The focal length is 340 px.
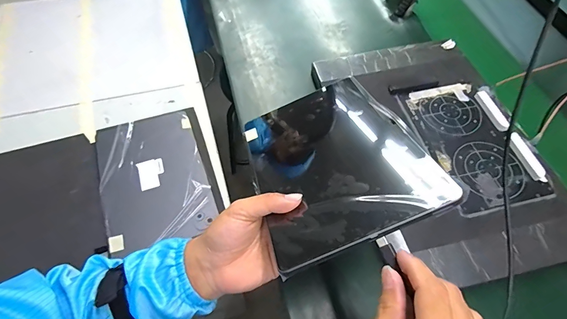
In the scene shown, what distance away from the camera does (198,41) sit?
4.216ft

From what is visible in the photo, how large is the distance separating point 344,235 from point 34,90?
730 mm

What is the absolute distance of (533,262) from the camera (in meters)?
0.398

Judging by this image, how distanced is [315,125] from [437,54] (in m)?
0.307

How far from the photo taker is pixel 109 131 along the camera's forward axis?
62.0 cm

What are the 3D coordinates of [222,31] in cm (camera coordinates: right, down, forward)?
(-11.5, -24.1, 64.1)

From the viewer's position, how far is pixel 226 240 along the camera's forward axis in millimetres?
327

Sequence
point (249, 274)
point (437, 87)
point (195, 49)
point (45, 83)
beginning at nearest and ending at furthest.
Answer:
point (249, 274)
point (437, 87)
point (45, 83)
point (195, 49)

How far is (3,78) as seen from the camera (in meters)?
0.706

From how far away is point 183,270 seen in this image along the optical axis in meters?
0.344

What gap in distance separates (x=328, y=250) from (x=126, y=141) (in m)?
0.461

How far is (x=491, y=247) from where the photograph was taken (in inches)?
15.84

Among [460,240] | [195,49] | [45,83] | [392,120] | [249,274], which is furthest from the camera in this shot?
[195,49]

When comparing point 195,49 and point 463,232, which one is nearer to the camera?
point 463,232

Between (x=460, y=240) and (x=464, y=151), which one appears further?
(x=464, y=151)

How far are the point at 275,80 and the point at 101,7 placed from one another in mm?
580

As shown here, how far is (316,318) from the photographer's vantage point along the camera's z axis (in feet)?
1.295

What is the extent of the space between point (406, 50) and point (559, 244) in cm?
35.8

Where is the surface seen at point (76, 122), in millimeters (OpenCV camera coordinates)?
(-386, -69, 634)

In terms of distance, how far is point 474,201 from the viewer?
16.96 inches

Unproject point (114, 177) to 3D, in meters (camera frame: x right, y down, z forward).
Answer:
(-0.279, 0.029, 0.560)

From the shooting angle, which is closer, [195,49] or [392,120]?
[392,120]

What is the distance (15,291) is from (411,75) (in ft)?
1.879
